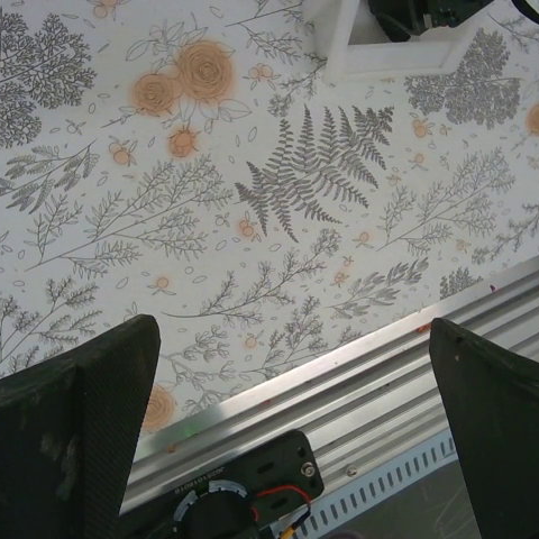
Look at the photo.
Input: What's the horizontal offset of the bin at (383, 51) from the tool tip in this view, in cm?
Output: right: 6.7 centimetres
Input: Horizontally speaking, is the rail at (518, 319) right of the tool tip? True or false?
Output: true
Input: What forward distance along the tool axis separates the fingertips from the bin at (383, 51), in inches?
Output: approximately 10.1 inches
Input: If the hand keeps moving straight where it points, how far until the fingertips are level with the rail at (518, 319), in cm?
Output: approximately 18.6 centimetres
